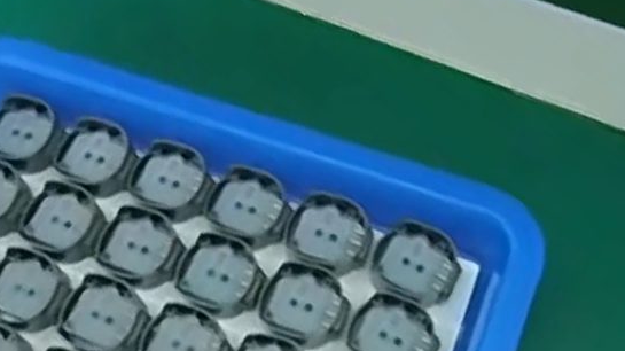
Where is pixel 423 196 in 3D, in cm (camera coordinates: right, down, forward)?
(3.7, 0.7, 28.9)

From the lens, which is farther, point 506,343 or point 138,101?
point 138,101

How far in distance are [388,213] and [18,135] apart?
5.38 inches

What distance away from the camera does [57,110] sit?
32.4 cm

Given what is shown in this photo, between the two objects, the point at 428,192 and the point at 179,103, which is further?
the point at 179,103

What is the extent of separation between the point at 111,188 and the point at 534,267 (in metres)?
0.148

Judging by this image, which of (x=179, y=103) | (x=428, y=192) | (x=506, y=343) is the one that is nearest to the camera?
(x=506, y=343)

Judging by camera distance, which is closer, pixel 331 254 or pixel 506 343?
pixel 506 343

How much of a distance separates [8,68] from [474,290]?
0.593 feet

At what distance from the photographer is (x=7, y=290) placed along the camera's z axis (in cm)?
29.8

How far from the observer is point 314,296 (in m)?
0.287

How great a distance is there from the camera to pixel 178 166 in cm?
31.2

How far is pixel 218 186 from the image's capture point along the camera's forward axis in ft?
1.008

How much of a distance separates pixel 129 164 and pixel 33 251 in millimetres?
43

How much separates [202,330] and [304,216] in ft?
0.166

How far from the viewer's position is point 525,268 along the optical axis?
268 millimetres

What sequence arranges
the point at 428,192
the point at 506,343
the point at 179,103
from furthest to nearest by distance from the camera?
the point at 179,103 > the point at 428,192 > the point at 506,343

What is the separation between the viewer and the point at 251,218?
304 millimetres

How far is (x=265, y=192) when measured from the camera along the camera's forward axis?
0.305 meters

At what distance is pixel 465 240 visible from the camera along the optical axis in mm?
292

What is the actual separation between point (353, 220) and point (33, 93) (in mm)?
126

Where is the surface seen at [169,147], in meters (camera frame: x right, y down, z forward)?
(-0.050, -0.010, 0.313)

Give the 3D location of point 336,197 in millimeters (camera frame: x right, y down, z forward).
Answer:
(8, 8, 299)
